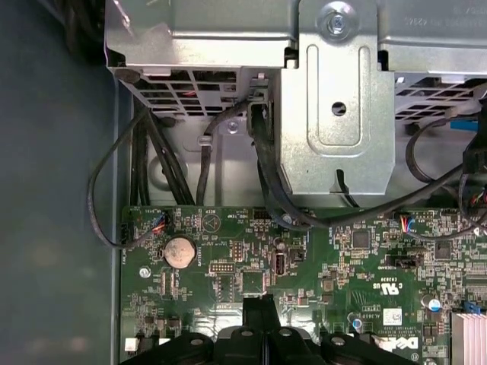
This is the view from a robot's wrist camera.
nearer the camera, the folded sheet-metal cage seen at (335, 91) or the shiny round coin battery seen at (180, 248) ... the folded sheet-metal cage
